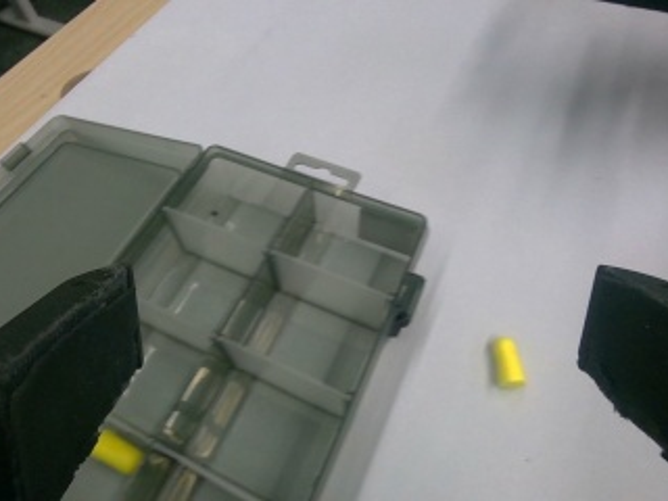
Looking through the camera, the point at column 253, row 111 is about thirty-three centimetres away.
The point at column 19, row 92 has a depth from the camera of thirty-eight centimetres.
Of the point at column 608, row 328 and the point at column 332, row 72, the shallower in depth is the point at column 608, row 328.
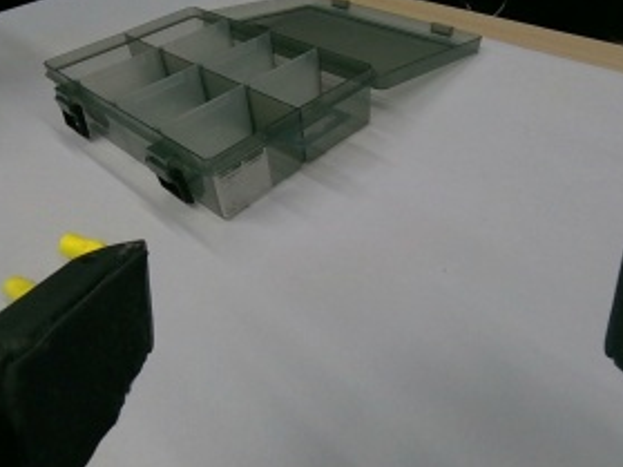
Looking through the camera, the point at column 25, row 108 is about thirty-nine centimetres away.
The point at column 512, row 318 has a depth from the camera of twenty-one centimetres.
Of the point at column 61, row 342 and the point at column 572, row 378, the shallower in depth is the point at column 61, row 342.
